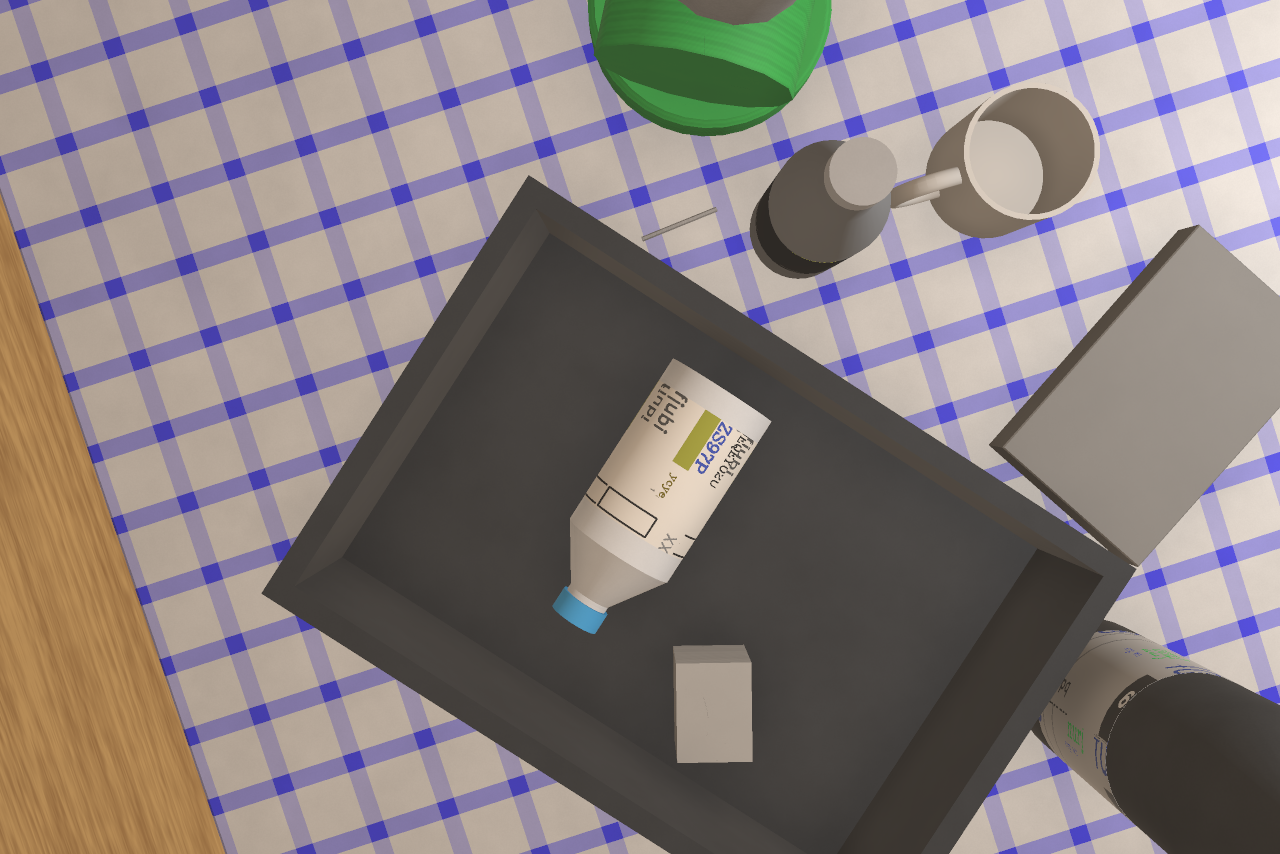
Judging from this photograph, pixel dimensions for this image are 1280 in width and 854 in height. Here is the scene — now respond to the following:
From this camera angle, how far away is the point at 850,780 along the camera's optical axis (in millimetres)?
835

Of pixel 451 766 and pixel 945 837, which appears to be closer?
pixel 945 837

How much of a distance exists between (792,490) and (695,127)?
225 mm

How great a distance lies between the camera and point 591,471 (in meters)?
0.828

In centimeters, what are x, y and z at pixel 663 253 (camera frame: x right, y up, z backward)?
(1.4, 10.6, -82.6)

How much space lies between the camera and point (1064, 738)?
0.749 metres

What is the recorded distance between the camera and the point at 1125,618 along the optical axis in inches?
32.91

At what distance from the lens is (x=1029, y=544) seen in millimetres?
831

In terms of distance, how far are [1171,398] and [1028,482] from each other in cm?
9.6

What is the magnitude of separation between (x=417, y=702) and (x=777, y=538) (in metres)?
0.243

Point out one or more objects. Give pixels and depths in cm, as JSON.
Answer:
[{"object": "box", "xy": [1154, 397], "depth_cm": 79.9}, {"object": "block", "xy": [712, 704], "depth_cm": 78.1}]

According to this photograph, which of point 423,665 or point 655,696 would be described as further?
point 655,696

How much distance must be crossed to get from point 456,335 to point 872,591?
1.001ft

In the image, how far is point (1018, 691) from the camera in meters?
0.727

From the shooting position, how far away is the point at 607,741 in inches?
31.51

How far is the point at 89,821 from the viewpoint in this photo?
1.686 meters

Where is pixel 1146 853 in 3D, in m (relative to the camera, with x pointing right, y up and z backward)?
(0.314, -0.264, -0.841)
